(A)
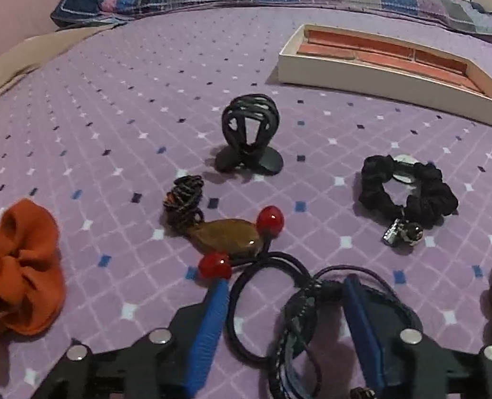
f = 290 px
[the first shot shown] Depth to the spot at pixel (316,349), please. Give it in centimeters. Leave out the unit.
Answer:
11
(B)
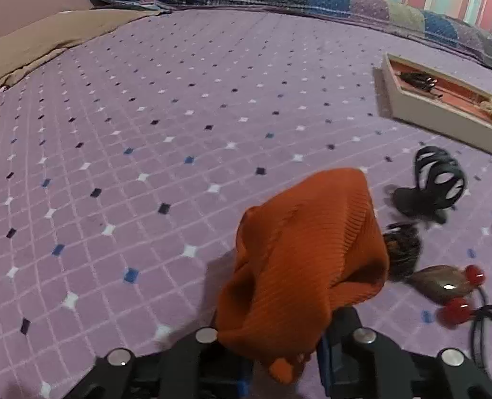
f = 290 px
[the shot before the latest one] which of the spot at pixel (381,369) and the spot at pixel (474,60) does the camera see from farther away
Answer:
spot at pixel (474,60)
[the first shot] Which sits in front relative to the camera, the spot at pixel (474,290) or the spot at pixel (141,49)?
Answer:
spot at pixel (474,290)
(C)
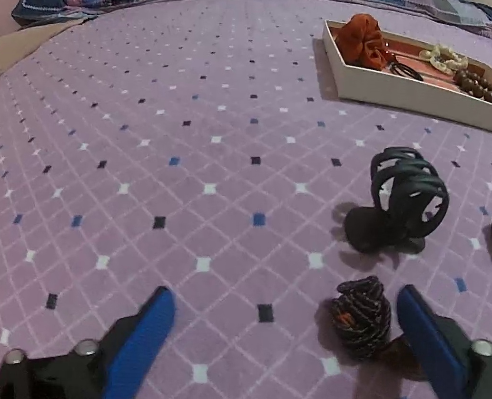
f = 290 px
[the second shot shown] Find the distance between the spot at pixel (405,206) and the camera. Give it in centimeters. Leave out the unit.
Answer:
19
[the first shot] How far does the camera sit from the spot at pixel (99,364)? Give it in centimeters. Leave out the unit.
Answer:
7
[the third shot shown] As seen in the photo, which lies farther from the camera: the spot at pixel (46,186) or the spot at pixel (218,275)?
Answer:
spot at pixel (46,186)
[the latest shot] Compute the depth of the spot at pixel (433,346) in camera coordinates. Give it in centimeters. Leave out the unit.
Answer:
7
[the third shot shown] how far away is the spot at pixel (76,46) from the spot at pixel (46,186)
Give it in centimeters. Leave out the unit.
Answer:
47
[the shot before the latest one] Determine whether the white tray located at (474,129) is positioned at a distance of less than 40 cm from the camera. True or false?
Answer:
true
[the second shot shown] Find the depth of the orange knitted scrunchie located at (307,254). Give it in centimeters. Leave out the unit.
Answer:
7
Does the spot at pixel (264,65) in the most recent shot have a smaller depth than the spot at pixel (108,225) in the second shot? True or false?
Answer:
false
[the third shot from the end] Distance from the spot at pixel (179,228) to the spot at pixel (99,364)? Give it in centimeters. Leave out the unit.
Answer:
10
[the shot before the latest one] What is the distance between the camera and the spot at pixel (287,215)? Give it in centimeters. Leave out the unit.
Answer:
7
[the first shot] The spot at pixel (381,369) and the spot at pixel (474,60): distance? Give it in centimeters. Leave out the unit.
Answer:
80
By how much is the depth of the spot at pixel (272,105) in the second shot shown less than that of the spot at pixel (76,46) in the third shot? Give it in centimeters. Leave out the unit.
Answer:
17
